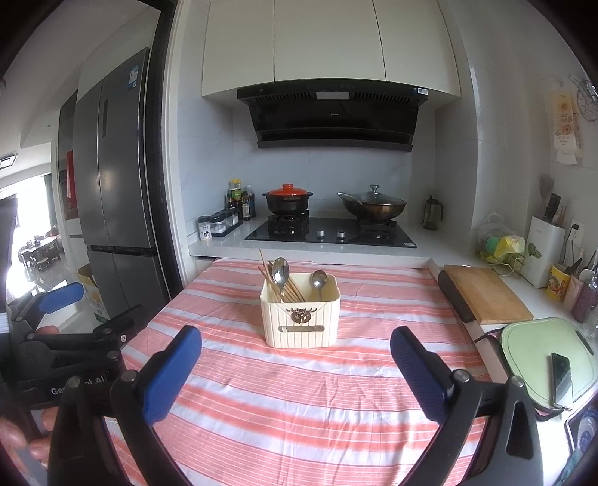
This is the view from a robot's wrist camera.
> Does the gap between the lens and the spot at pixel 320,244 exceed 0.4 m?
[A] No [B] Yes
[B]
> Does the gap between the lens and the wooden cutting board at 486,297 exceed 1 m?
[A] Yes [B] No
[B]
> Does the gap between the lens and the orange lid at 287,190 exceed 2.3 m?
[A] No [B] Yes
[A]
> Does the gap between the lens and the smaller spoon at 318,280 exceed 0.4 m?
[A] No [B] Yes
[B]
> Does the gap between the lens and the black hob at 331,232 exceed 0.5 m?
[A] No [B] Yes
[B]
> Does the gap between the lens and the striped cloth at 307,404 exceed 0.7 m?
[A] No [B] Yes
[A]
